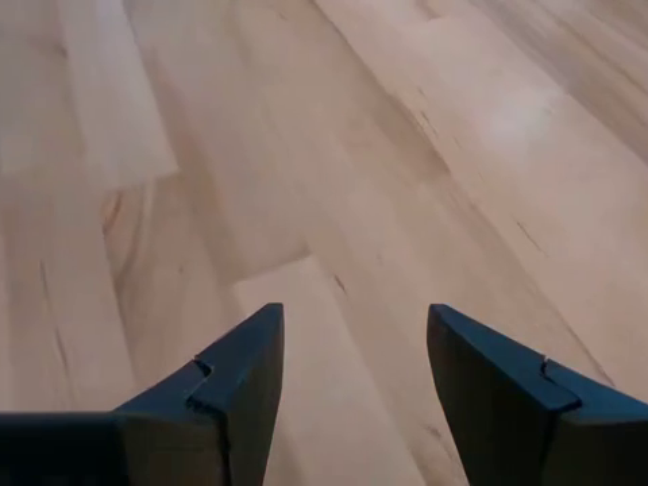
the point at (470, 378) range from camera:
0.08 m
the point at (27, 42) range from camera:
0.30 m
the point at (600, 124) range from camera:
0.27 m
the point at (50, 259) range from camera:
0.21 m
